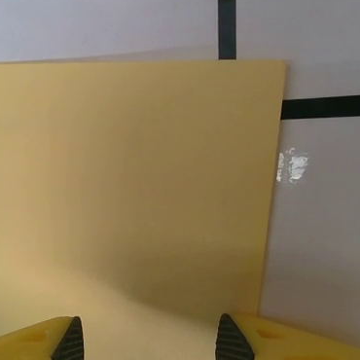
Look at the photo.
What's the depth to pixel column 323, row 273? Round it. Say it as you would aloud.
eight centimetres
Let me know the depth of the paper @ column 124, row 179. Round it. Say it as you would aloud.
ten centimetres
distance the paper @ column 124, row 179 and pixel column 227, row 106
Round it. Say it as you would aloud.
three centimetres
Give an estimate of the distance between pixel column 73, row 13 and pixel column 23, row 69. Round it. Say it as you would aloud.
two centimetres
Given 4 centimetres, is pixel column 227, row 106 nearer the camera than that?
no
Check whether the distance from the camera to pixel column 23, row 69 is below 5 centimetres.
no
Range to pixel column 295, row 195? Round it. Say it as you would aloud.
eight centimetres
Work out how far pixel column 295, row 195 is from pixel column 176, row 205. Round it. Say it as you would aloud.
three centimetres
